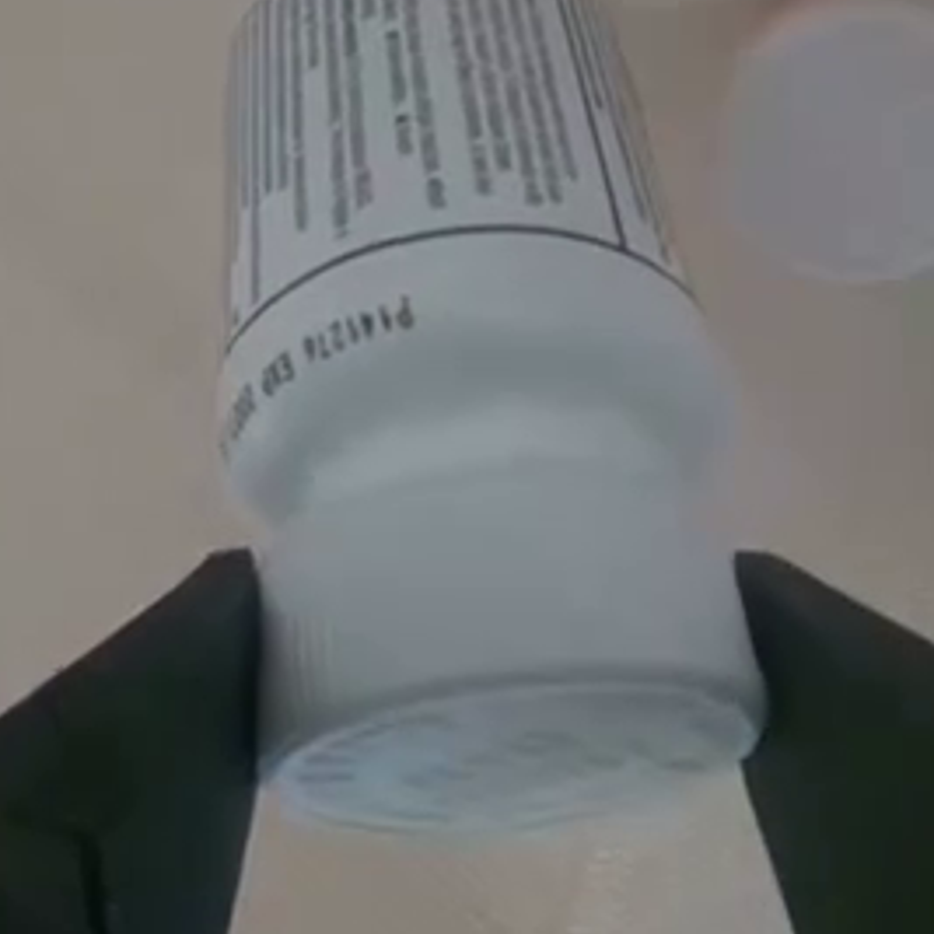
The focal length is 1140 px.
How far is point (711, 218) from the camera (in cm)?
22.6
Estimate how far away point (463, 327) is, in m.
0.09
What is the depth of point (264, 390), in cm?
9.5
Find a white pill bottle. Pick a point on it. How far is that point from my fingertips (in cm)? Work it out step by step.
Where the fingertips would meet: pixel (507, 603), depth ≈ 10.9 cm
White pill bottle: pixel (473, 383), depth ≈ 8.7 cm
Forward = object depth - fingertip depth = 8.7 - 10.9 = -2.2 cm
Right of the fingertips ≈ -0.5 cm
Down from the fingertips ≈ -2.1 cm
Straight-line distance = √(forward² + right² + down²) = √((-2.2)² + (-0.5)² + (-2.1)²) = 3.1 cm
